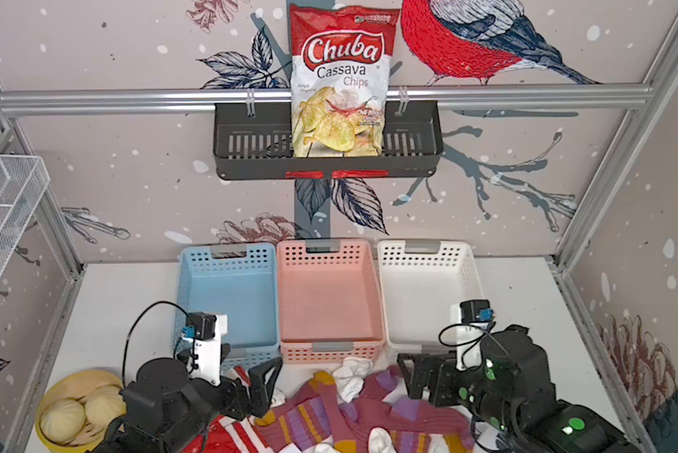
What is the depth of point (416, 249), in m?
1.21
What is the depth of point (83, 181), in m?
1.11
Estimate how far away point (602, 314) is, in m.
1.14
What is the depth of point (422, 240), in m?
1.18
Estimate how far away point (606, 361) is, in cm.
109.9
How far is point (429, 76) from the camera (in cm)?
96.1
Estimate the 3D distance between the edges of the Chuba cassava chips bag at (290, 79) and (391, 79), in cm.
17.1
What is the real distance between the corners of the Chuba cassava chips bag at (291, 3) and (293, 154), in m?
0.24
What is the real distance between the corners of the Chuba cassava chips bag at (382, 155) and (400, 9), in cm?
23.8
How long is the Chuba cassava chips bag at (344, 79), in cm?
24.9
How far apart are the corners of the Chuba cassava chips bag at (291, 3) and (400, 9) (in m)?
0.18
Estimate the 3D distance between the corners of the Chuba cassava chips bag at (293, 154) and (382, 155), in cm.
15.6
